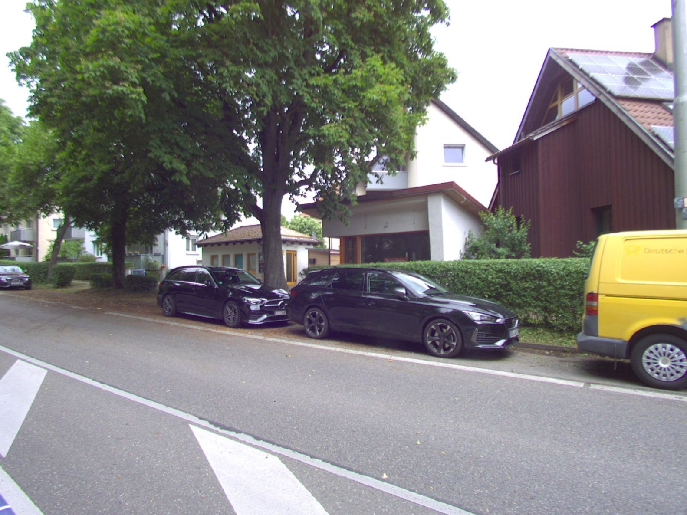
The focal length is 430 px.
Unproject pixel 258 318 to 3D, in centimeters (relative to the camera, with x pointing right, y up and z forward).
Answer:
(-196, -135, 977)

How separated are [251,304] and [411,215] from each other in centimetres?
847

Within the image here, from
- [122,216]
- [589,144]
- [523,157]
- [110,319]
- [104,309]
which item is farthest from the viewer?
[122,216]

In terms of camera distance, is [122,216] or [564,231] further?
[122,216]

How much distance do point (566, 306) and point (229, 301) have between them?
281 inches

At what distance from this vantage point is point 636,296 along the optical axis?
227 inches

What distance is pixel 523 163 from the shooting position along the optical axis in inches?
642

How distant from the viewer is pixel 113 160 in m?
16.5

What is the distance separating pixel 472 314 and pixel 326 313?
290 centimetres

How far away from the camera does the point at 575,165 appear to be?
15.7 meters

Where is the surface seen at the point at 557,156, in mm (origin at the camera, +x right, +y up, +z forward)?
(7361, 3406, 15644)

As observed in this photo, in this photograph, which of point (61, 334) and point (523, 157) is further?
point (523, 157)

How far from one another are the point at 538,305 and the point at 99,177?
1479 centimetres

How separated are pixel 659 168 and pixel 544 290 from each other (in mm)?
6544

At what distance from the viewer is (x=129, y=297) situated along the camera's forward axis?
1791 centimetres

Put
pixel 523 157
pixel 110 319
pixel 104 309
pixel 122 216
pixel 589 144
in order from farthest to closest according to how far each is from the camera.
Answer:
1. pixel 122 216
2. pixel 523 157
3. pixel 589 144
4. pixel 104 309
5. pixel 110 319

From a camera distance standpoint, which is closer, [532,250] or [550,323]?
[550,323]

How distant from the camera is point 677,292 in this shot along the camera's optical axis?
18.2 feet

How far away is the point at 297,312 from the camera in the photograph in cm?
891

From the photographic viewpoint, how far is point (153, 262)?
29180 mm

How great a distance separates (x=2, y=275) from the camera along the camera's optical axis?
22621mm

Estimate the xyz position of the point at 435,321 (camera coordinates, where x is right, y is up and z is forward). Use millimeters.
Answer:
(1505, -1020, 7293)

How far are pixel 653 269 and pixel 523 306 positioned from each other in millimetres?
3548
